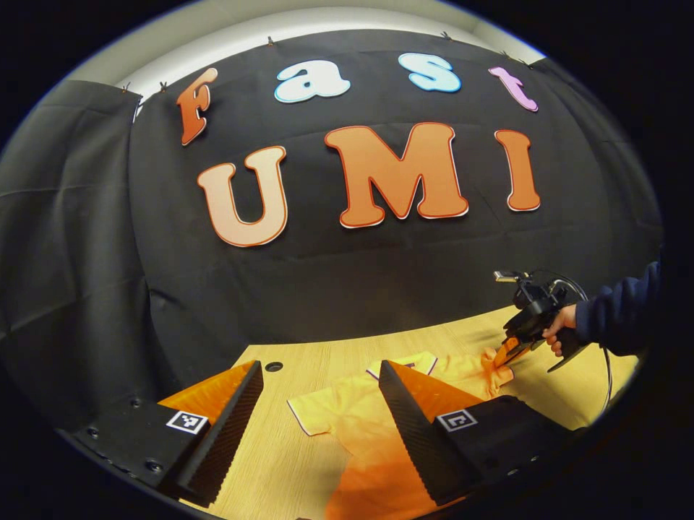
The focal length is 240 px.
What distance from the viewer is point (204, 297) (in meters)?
0.654

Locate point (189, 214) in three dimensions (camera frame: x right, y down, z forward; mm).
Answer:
(-505, -176, 612)

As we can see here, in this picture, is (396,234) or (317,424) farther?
(396,234)

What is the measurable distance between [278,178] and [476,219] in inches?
23.80

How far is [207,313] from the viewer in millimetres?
659

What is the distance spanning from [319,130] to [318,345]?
0.758 meters

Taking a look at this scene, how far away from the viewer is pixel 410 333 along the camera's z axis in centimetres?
71.3

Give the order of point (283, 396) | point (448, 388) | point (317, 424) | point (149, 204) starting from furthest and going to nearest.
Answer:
point (149, 204)
point (283, 396)
point (317, 424)
point (448, 388)

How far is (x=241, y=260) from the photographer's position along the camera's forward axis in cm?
65.1

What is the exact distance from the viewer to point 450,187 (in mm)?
598

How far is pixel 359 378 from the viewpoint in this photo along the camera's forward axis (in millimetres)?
504

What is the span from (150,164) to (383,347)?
110.7cm

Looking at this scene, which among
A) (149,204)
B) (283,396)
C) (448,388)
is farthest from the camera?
(149,204)

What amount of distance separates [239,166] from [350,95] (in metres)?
0.425

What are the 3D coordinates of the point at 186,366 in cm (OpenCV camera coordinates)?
(-61.4, 48.0, 65.3)

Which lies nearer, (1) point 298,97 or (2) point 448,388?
(2) point 448,388

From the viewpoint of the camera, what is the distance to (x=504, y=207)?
0.587m

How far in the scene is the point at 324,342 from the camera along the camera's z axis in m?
0.725

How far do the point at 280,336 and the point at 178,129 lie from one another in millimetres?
952

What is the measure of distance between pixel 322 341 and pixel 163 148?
3.278 feet

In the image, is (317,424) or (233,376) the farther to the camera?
(317,424)

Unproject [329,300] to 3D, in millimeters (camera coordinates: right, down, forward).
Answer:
(-52, 138, 688)

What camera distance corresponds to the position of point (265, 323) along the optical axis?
2.306ft
